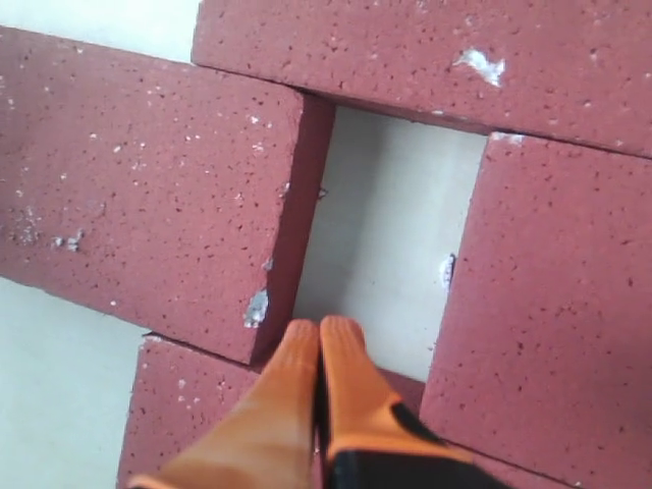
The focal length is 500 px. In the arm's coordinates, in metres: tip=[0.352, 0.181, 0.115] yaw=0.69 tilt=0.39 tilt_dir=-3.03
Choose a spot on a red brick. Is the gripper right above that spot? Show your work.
Red brick: pixel (576, 80)
Going straight down, the gripper lands at: (406, 253)
Error right in the image: about 0.061 m
Error up in the image: about 0.074 m
Image right, in the arm's axes = (cos(yaw), sin(yaw)) = (cos(0.69), sin(0.69)) = (0.771, 0.637)
Image up, in the arm's axes = (-sin(yaw), cos(yaw)) = (-0.637, 0.771)
Move = error right * image right + error up * image up = 0.061 * (0.771, 0.637) + 0.074 * (-0.637, 0.771) = (0.000, 0.096) m
Goal = tip + move = (0.352, 0.181) + (0.000, 0.096) = (0.352, 0.277) m
Distance to move = sqrt(0.000^2 + 0.096^2) = 0.096 m
Lined up (within 0.02 m)? 0.096 >= 0.02, so no
